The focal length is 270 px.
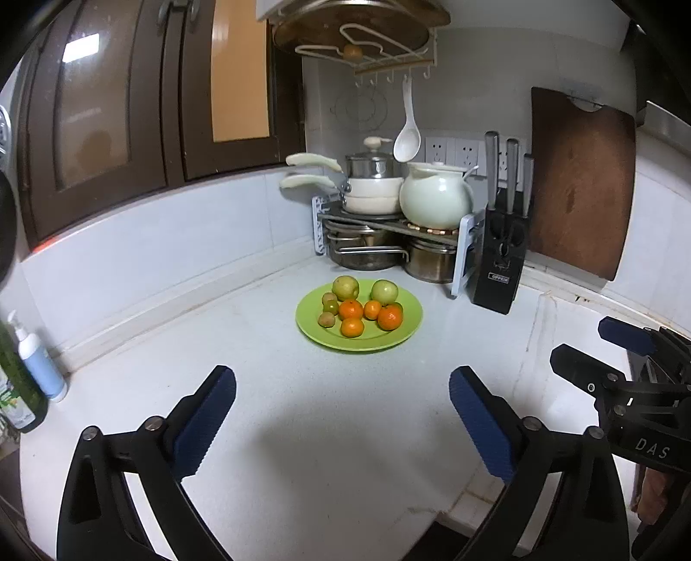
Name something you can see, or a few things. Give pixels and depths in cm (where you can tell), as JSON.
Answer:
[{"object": "oranges", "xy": [351, 310], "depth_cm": 43.8}, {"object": "knife block", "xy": [501, 263], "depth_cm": 43.3}, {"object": "white counter", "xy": [302, 432], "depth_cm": 27.5}, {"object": "pot rack", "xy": [464, 255]}, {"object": "little brownish fruits", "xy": [325, 320], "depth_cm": 43.5}]

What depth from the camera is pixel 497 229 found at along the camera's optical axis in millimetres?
399

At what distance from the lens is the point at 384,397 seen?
0.316 m

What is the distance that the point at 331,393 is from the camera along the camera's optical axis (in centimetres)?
32.8

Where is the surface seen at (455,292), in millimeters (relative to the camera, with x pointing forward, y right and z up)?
(490, 221, 2)

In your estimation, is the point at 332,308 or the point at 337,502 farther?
the point at 332,308

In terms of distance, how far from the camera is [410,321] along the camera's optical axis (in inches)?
16.97

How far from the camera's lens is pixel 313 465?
23.7cm

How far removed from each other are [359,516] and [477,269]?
603 mm

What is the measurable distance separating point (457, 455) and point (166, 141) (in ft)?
2.409

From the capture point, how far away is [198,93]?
40.7cm

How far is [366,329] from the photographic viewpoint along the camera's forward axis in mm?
435

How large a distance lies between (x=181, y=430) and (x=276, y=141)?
72.0cm

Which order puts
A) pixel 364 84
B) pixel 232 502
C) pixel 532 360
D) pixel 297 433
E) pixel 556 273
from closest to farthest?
pixel 232 502
pixel 297 433
pixel 532 360
pixel 556 273
pixel 364 84

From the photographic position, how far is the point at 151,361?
1.205 ft

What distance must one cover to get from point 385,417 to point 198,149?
63.1 centimetres

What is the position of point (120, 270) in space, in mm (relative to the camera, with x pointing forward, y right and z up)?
(379, -431, 44)

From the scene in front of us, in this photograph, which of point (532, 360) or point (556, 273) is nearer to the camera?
point (532, 360)
